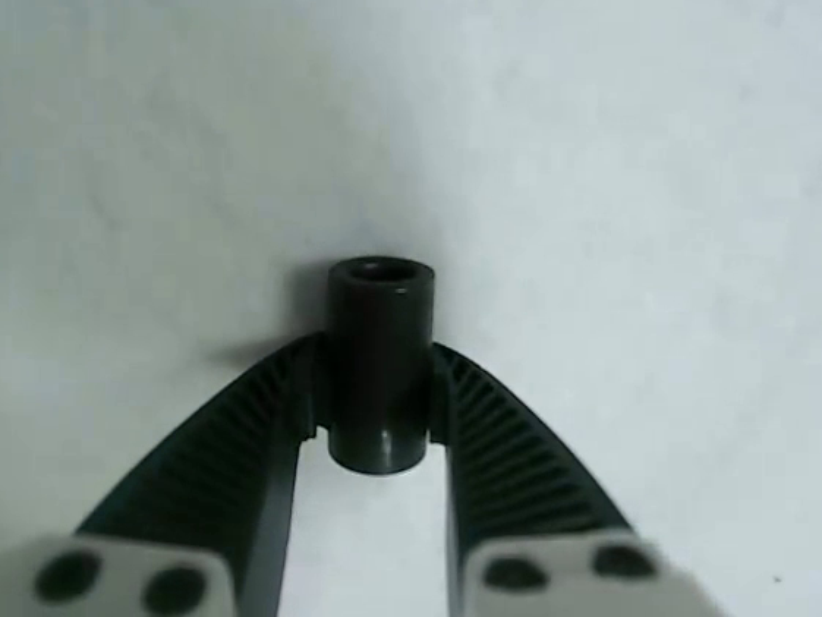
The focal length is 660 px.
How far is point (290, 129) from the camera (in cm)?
12.3
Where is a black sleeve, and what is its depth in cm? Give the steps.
Pixel: (380, 345)
Opposite edges: (375, 474), (382, 257)
Span in the image = sqrt((382 - 375)^2 + (474 - 257)^2) = 217 px
Actual span: about 4.1 cm
Depth = focal length * actual span / span in the image = 660 * 4.1 / 217 = 12.5 cm
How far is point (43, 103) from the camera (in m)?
0.120
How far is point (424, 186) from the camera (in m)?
0.126
